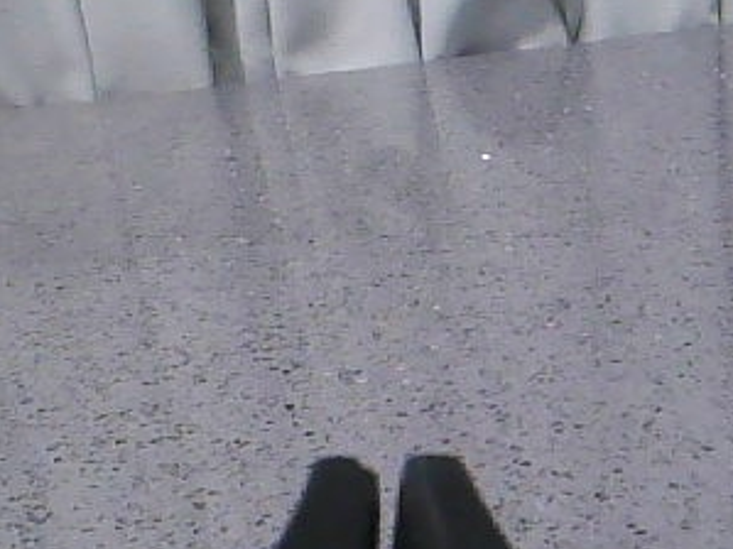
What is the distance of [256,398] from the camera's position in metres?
0.353

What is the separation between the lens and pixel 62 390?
1.229 feet

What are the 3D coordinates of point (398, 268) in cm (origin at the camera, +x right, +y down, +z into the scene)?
(1.1, -0.2, 43.2)

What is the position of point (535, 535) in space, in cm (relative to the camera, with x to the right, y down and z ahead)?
(3.8, 5.8, 27.4)

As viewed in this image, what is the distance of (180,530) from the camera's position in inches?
11.65

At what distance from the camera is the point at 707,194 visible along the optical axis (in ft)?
1.518

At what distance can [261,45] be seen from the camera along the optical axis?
2.386ft

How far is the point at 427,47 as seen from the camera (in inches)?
28.53

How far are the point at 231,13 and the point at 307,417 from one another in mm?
440

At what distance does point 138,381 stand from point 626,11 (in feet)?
1.482

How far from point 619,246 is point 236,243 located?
150 millimetres

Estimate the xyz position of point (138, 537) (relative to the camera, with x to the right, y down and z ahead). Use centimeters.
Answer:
(-5.4, 6.3, 29.5)

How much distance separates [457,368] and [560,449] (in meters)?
0.055

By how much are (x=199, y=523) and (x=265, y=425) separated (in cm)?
4.7

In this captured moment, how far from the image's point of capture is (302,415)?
0.340 m

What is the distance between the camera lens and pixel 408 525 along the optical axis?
0.332 feet

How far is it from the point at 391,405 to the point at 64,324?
14.1cm

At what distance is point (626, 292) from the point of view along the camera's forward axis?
0.387m
